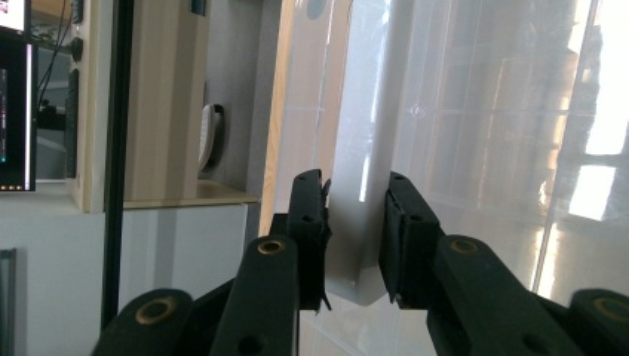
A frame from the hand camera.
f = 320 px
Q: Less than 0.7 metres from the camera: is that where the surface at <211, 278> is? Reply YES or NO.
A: NO
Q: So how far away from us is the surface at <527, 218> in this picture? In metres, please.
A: About 0.246 metres
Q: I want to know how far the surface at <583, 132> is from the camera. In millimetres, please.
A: About 221 millimetres
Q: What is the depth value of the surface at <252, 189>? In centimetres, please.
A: About 162.9 centimetres
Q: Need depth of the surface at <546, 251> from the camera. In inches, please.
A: About 9.3 inches
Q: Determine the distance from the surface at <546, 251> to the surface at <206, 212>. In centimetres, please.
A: About 134.5 centimetres
